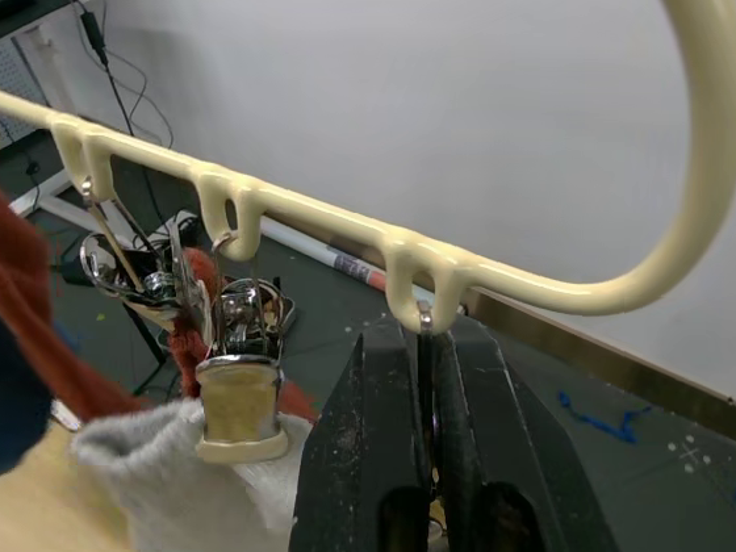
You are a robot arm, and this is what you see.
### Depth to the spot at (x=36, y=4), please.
86.2 cm

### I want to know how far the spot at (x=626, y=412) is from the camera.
102.3 cm

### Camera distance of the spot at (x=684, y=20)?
6.5 cm

